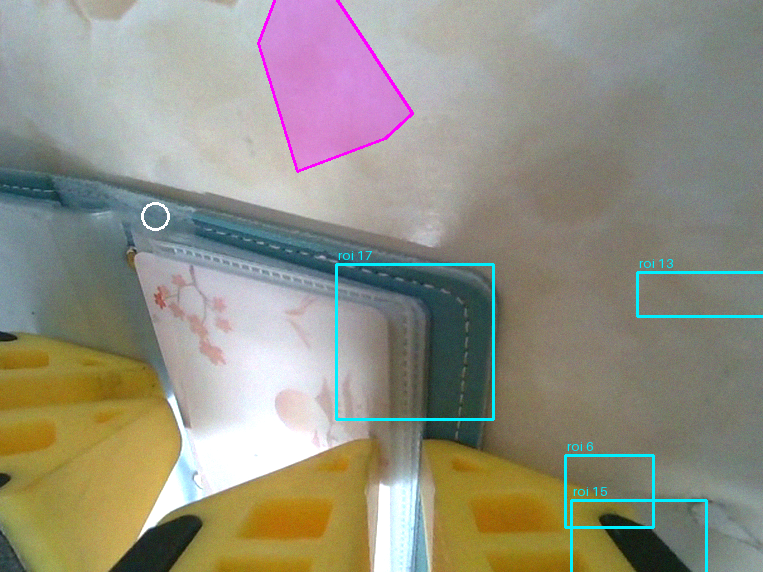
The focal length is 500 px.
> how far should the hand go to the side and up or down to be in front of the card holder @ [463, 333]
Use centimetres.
0.9 cm right, 3.1 cm up
